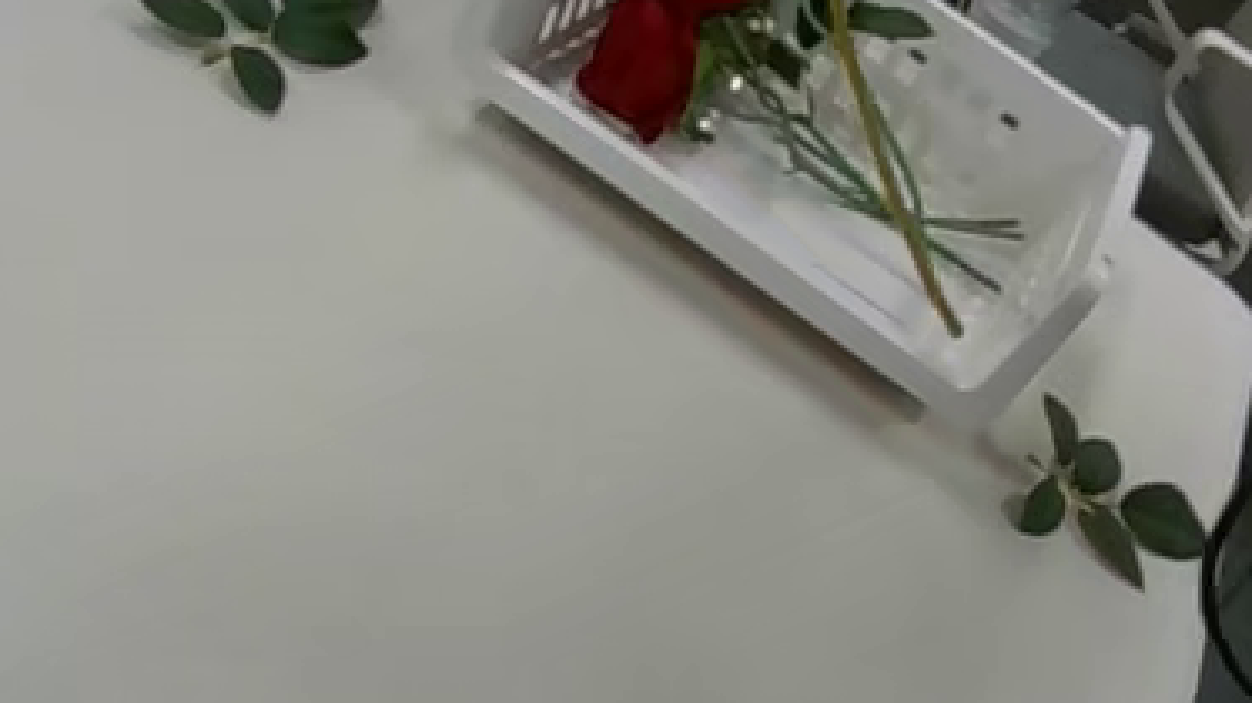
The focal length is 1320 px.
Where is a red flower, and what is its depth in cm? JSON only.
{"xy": [647, 65], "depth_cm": 75.3}
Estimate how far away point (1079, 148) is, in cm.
85.9
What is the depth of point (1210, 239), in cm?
196.9
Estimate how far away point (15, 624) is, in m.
0.43
